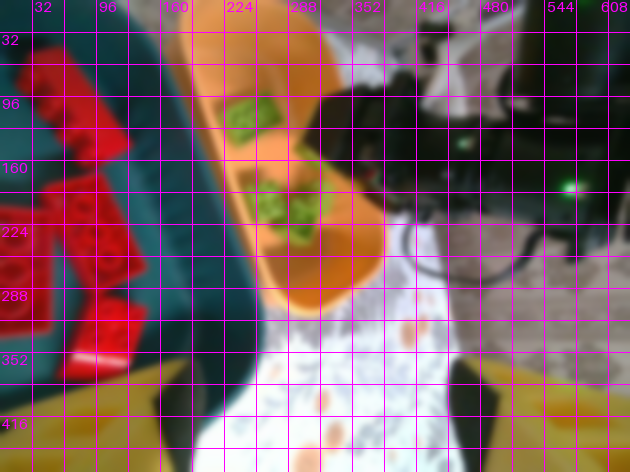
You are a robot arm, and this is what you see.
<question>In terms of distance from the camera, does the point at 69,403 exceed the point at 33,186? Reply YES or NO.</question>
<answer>NO</answer>
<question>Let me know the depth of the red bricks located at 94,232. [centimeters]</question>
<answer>22.1 cm</answer>
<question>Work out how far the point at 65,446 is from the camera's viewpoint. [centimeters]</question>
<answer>5.7 cm</answer>
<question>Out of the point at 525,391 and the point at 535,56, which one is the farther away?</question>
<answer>the point at 535,56</answer>
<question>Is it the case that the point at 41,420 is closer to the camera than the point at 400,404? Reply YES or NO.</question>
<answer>YES</answer>
